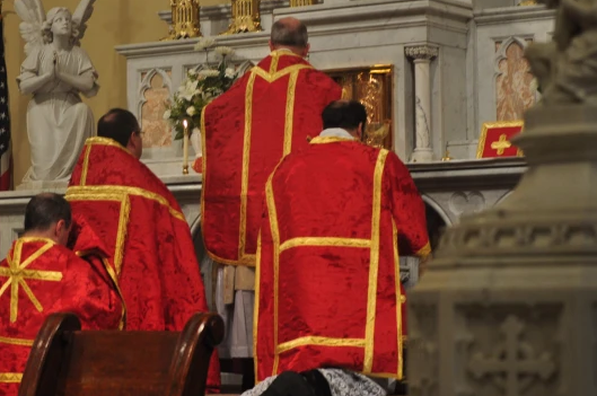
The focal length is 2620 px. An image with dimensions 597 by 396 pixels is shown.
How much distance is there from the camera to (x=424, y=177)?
47.3ft

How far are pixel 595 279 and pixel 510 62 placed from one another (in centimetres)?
1112

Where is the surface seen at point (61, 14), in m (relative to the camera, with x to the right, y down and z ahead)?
(-1.55, -1.21, 17.15)

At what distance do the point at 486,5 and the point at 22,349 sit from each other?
19.8 feet

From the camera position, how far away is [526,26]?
15942 mm

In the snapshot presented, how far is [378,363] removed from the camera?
39.0ft

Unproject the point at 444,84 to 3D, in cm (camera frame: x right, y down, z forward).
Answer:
(88, -69, 1580)

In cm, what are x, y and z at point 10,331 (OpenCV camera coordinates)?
(-124, 57, 1124)

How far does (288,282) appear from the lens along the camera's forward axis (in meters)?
12.3

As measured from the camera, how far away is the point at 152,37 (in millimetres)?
19935

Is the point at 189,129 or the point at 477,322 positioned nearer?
the point at 477,322

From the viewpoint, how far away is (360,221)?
1223 cm

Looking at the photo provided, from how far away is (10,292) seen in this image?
1125cm

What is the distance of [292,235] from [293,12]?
400 cm

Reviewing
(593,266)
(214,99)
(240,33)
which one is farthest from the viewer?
(240,33)

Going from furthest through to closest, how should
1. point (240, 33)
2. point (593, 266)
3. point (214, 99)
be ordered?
1. point (240, 33)
2. point (214, 99)
3. point (593, 266)

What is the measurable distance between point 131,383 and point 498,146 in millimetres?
6047

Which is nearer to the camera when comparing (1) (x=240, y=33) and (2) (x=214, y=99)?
(2) (x=214, y=99)

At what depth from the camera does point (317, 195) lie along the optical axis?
40.3ft

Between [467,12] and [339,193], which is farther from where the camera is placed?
[467,12]

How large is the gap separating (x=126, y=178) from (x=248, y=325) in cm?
110

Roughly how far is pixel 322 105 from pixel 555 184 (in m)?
8.84

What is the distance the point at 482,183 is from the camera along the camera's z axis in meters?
14.3
